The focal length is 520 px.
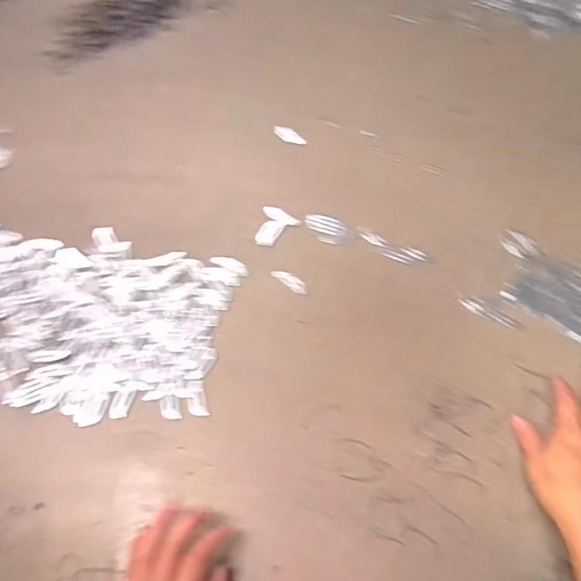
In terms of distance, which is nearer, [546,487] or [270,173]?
[546,487]

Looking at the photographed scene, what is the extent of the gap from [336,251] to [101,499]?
1.117 ft

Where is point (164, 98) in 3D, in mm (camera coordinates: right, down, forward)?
(-165, -252, 719)

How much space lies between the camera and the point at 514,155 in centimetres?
63.4

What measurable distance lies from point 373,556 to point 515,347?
246mm

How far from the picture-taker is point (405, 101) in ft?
2.287

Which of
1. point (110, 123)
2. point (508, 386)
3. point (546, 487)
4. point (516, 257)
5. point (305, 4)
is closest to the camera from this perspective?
point (546, 487)

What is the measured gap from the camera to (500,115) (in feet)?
2.207

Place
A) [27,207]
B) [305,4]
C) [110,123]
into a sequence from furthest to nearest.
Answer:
[305,4], [110,123], [27,207]

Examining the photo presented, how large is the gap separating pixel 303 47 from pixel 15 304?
499 millimetres

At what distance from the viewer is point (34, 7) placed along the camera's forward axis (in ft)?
2.811

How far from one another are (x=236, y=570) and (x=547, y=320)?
38.7cm

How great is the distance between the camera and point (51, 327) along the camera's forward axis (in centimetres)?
54.5

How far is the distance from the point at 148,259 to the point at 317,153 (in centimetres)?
24.5

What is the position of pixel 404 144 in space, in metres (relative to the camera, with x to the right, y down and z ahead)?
(0.144, -0.181, 0.661)

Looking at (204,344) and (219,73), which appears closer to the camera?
(204,344)

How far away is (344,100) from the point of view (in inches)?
27.59

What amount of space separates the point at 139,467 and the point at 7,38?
28.33 inches

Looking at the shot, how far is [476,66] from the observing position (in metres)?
0.718

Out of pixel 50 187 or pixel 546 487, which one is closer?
pixel 546 487

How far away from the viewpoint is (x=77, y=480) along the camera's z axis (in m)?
0.471

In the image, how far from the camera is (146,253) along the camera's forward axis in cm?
59.1

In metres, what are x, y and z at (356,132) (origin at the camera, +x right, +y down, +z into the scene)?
(0.085, -0.200, 0.677)
